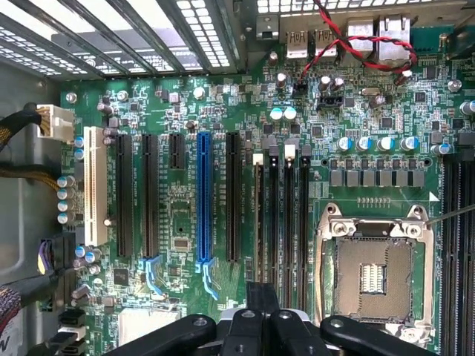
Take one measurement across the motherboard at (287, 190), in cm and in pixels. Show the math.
Real span ≈ 27.7 cm
Edge pixels: (58, 193), (456, 189)
Apparent span = sqrt((456 - 58)^2 + (193 - 189)^2) = 398 px
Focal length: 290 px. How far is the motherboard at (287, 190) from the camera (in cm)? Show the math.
Depth = focal length * real span / apparent span = 290 * 27.7 / 398 = 20.2 cm
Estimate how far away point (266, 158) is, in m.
0.205
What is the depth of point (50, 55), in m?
0.176
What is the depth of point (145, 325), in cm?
21.3
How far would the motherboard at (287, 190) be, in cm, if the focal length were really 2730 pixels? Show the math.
Depth = focal length * real span / apparent span = 2730 * 27.7 / 398 = 190.0 cm
